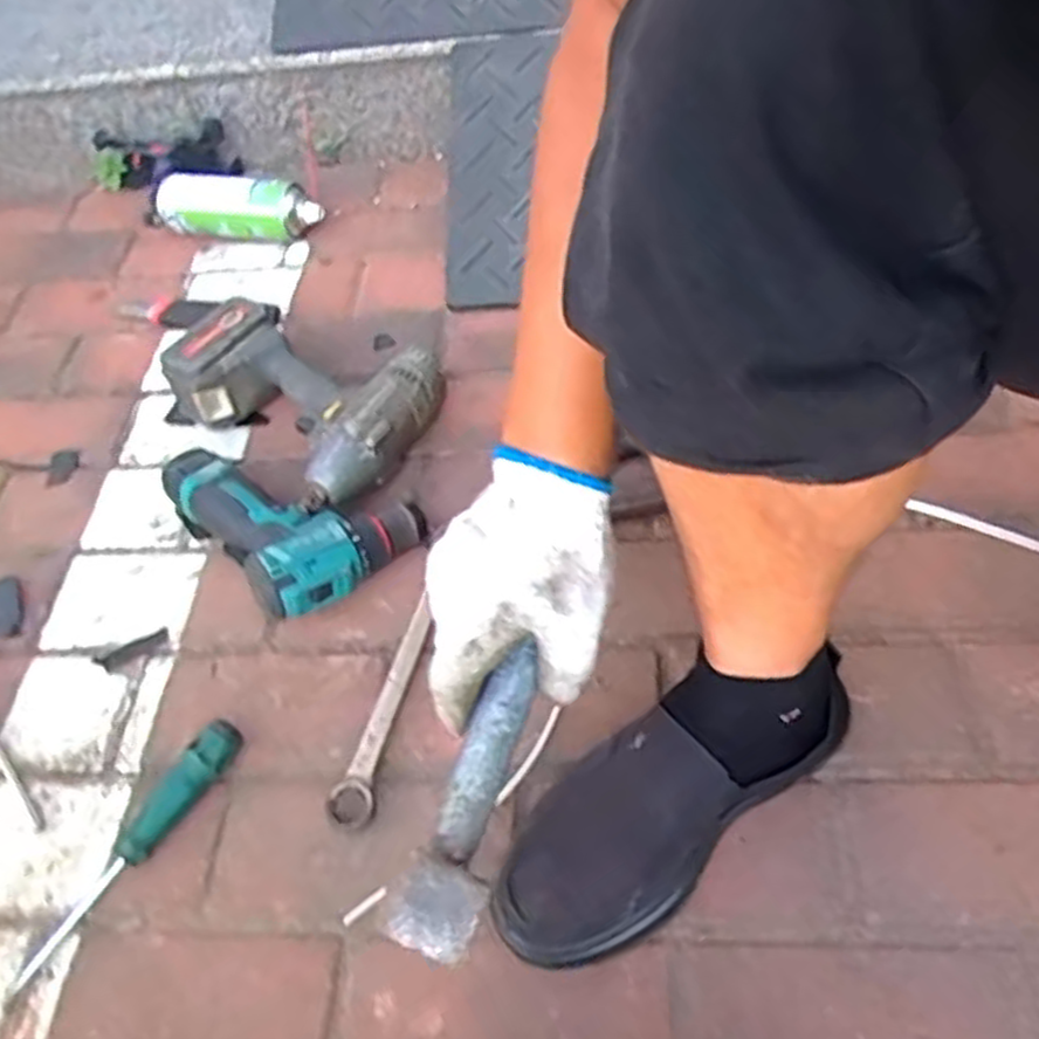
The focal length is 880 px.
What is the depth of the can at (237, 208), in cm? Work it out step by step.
Opposite edges: (152, 202), (325, 214)
Actual size across the line of sight ≈ 19.7 cm
Apparent size = √((325 − 152)² + (214 − 202)²) = 173 px
Depth = focal length × actual size / apparent size = 880 × 19.7 / 173 = 100.2 cm
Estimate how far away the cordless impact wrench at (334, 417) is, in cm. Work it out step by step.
Opposite edges: (190, 321), (399, 467)
Actual size across the line of sight ≈ 23.0 cm
Apparent size = √((399 − 190)² + (467 − 321)²) = 255 px
Depth = focal length × actual size / apparent size = 880 × 23.0 / 255 = 79.4 cm
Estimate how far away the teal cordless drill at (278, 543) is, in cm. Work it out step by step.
Opposite edges: (161, 476), (425, 542)
Actual size across the line of sight ≈ 22.5 cm
Apparent size = √((425 − 161)² + (542 − 476)²) = 272 px
Depth = focal length × actual size / apparent size = 880 × 22.5 / 272 = 72.8 cm
